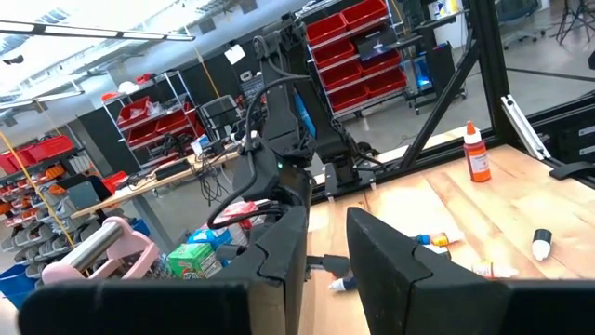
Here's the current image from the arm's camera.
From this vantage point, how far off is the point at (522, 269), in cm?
From the lens, the point at (522, 269) is about 38 cm away.
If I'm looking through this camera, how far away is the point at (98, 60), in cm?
The camera is separated from the point at (98, 60) by 434 cm.
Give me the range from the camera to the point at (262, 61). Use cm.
The depth of the point at (262, 61) is 50 cm.
